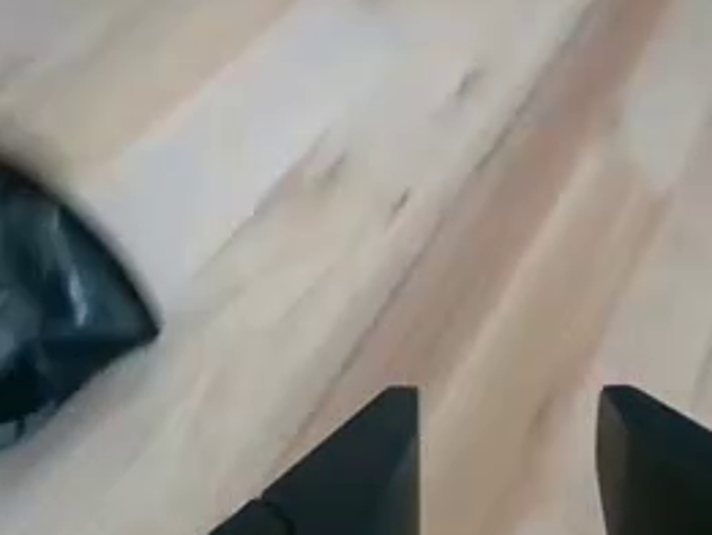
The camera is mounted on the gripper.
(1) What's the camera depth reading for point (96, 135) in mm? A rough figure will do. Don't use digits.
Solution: two hundred ninety-eight millimetres
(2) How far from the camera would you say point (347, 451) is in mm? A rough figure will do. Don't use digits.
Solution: eighty-five millimetres
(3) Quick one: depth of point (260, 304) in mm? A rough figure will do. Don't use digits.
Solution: two hundred ninety-two millimetres
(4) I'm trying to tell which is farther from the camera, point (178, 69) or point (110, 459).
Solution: point (178, 69)
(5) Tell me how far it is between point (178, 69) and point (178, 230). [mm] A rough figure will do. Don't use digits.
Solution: sixty-seven millimetres
